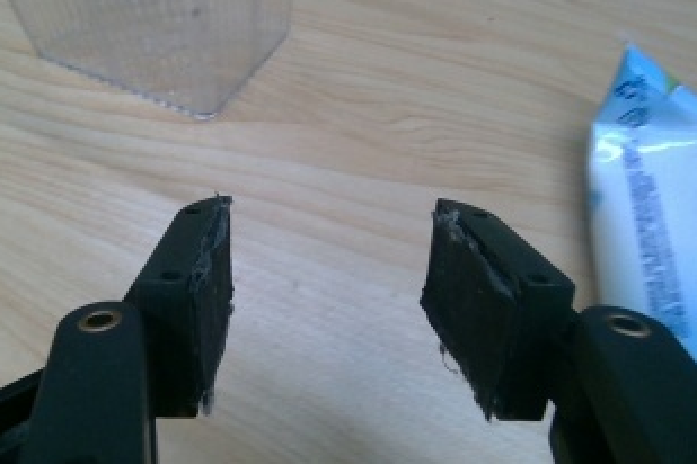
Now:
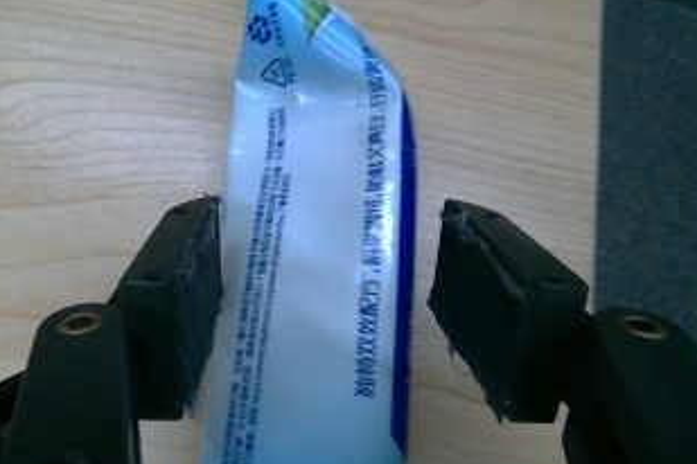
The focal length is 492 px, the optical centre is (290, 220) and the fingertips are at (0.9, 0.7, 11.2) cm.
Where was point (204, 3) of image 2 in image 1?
[533, 92]
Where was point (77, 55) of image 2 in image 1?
[451, 108]
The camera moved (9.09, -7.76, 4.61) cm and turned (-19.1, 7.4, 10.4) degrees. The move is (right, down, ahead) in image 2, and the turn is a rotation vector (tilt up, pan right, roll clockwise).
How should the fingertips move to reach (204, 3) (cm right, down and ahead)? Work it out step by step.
Match in image 1: (533, 92)
Lens distortion: small
With the camera's turn undone = (533, 92) rotated by (19.1, -7.4, -10.4) degrees = (447, -138)
Shift in x = 447 - 204 = 243 px
Pixels from centre = 447 - 290 = 157 px
Depth = (focal length · move right - pixels from centre · move ahead) / shift = (492 · 9.09 - 157 · 4.61) / 243 = (4472.28 - 723.77) / 243 = 3748.51 / 243 = 15.4 cm
Right of the camera = (x - centre x) · depth / focal length = (204 - 290) · 15.4 / 492 = -2.7 cm
Down from the camera = (y - centre y) · depth / focal length = (3 - 220) · 15.4 / 492 = -6.8 cm
From the fingertips = (right, down, depth) - fingertips = (-2.7, -6.8, 15.4) - (0.9, 0.7, 11.2) = (-3.6, -7.5, 4.2) cm
If I closed now, would that point be between the fingertips? no
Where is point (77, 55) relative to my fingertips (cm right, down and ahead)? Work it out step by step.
Match in image 1: (451, 108)
Lens distortion: small
With the camera's turn undone = (451, 108) rotated by (19.1, -7.4, -10.4) degrees = (361, -105)
Shift in x = 361 - 77 = 284 px
Pixels from centre = 361 - 290 = 71 px
Depth = (focal length · move right - pixels from centre · move ahead) / shift = (492 · 9.09 - 71 · 4.61) / 284 = (4472.28 - 327.31) / 284 = 4144.97 / 284 = 14.6 cm
Right of the camera = (x - centre x) · depth / focal length = (77 - 290) · 14.6 / 492 = -6.3 cm
Down from the camera = (y - centre y) · depth / focal length = (55 - 220) · 14.6 / 492 = -4.9 cm
From the fingertips = (right, down, depth) - fingertips = (-6.3, -4.9, 14.6) - (0.9, 0.7, 11.2) = (-7.2, -5.6, 3.4) cm
If I closed now, would that point be between the fingertips? no
